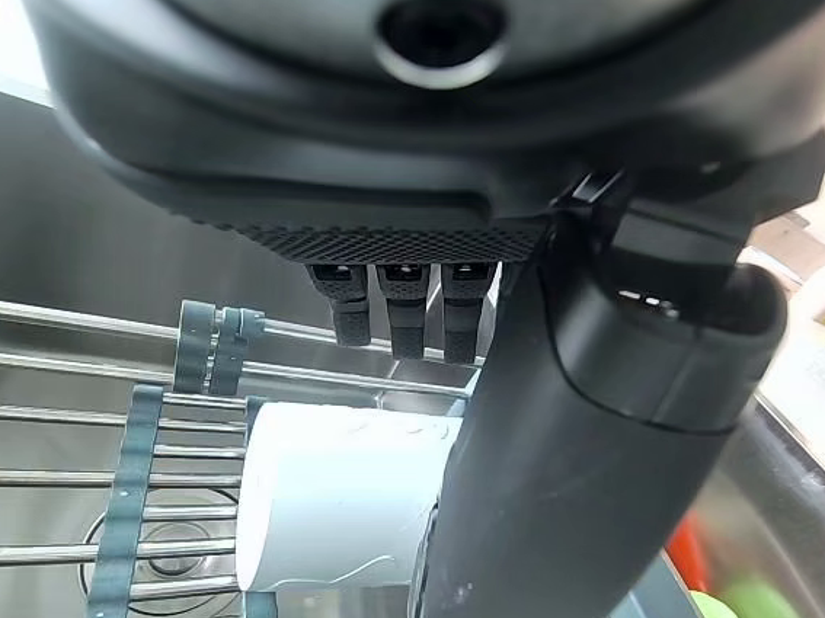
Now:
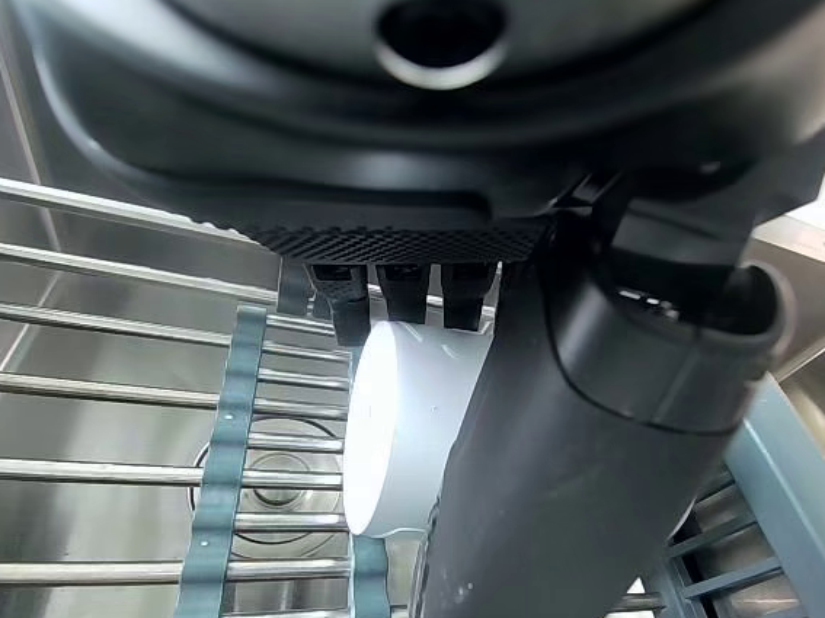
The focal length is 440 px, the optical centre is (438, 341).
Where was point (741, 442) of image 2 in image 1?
hidden
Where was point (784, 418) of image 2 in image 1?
hidden
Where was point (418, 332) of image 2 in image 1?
[295, 410]
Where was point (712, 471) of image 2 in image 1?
on the gripper
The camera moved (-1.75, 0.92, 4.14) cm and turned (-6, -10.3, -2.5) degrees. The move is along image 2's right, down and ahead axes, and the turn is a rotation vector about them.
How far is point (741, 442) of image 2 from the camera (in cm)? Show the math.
Same point in image 1: hidden, so can't triangulate
Depth ~ 16.9 cm
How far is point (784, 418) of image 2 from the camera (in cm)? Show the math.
Same point in image 1: hidden, so can't triangulate
Depth ~ 17.5 cm
